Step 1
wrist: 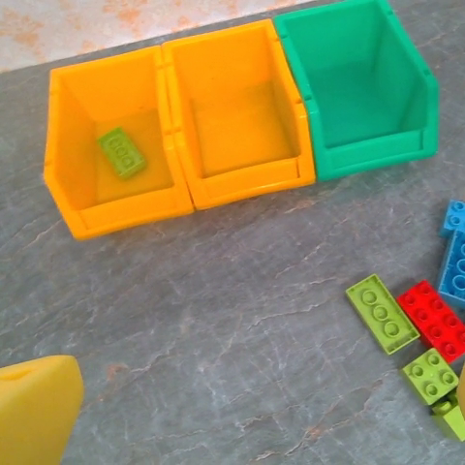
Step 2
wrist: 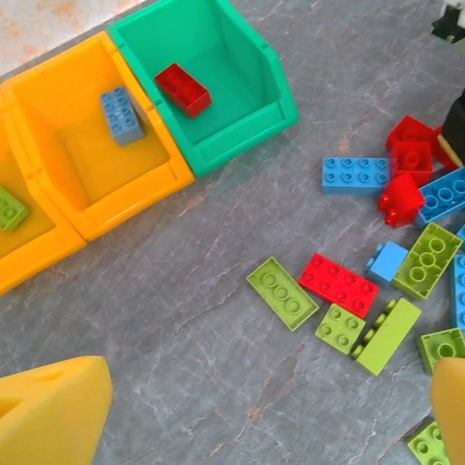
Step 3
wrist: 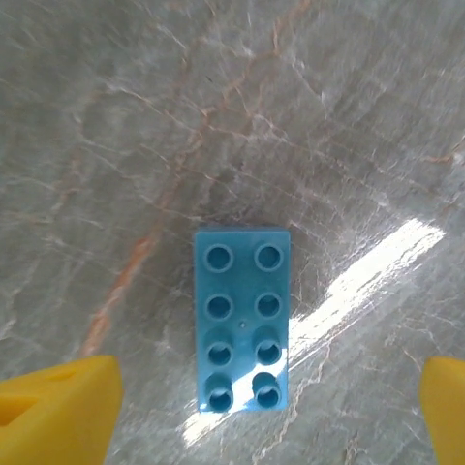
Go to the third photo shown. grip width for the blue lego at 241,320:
3.1cm
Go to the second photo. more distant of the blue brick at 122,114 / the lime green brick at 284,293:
the blue brick
